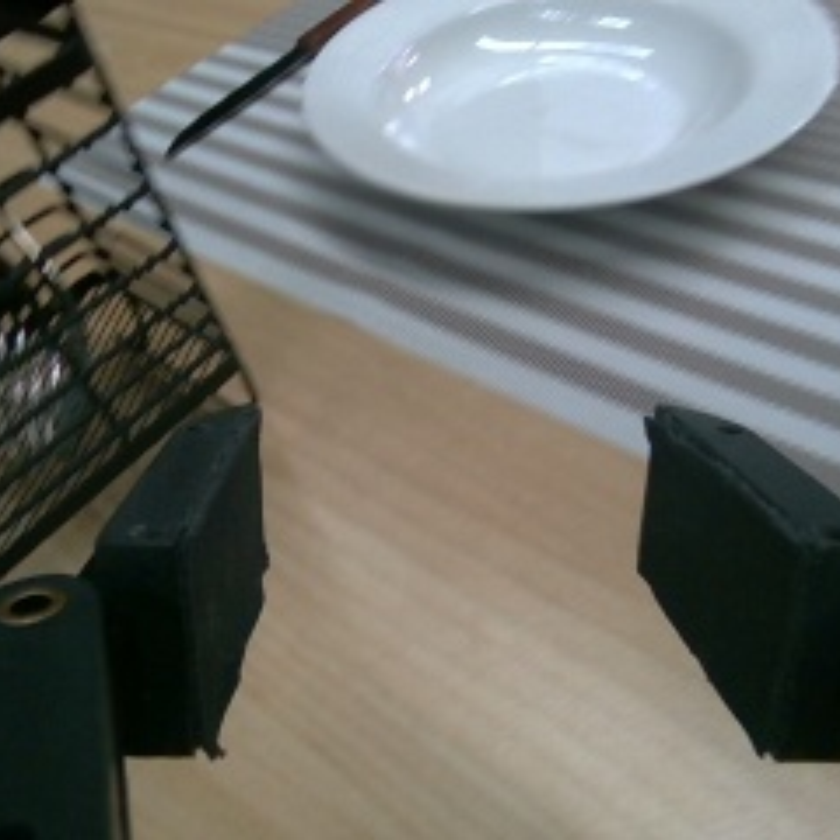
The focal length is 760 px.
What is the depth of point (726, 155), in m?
0.255
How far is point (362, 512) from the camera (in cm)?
22.2
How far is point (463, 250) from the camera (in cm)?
28.9
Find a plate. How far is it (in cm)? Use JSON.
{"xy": [575, 89], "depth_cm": 34.0}
